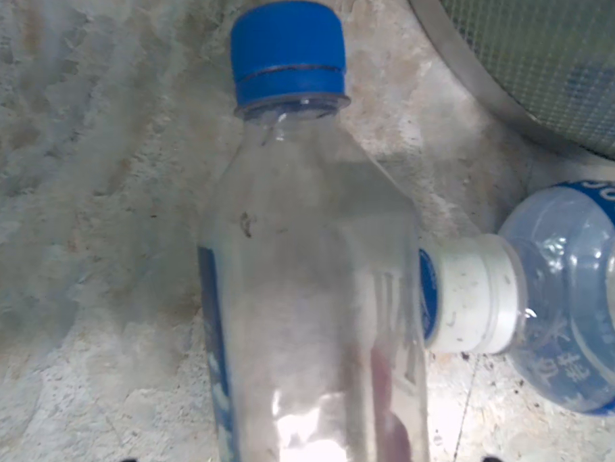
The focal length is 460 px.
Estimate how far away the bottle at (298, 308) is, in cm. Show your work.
Actual size ≈ 5.2 cm
Edges: (203, 313), (418, 303)
Apparent size = √((418 − 203)² + (313 − 303)²) = 215 px
Distance from the camera = focal length × actual size / apparent size = 460 × 5.2 / 215 = 11.1 cm
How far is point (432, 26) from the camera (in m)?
0.151
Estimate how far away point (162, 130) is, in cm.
14.5
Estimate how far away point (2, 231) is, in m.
0.138
